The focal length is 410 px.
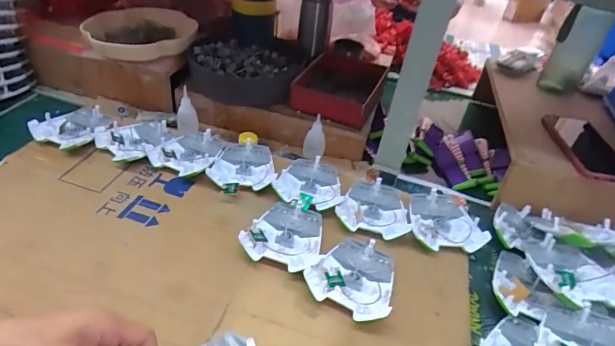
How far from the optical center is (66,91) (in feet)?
2.454

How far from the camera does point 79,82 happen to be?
2.387 ft

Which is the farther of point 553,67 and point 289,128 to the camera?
point 553,67

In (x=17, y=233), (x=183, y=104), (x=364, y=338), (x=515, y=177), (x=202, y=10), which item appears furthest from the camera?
(x=202, y=10)

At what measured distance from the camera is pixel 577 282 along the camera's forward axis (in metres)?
0.491

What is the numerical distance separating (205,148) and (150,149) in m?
0.081

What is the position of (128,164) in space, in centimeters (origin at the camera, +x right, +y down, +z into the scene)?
(-26.8, -1.3, 60.2)

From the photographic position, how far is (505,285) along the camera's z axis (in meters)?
0.500

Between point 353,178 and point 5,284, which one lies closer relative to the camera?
point 5,284

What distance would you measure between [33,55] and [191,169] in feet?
1.318

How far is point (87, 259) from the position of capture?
0.478 metres

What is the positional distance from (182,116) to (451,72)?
2.212 ft

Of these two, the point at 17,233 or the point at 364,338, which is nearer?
the point at 364,338

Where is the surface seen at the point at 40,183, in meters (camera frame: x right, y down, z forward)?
(-0.376, 0.014, 0.566)

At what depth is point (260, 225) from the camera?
0.534 meters

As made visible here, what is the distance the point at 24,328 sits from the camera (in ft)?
0.940

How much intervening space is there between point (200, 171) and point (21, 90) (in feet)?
1.354

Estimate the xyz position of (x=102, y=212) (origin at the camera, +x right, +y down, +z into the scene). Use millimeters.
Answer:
(-271, 52, 532)

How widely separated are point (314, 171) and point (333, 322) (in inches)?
9.75

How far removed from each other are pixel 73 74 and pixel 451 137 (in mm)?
706

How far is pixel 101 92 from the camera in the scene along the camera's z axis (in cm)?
72.8

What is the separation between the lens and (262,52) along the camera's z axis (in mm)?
813

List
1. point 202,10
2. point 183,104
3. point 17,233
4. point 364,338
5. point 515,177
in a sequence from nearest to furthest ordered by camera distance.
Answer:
point 364,338, point 17,233, point 515,177, point 183,104, point 202,10
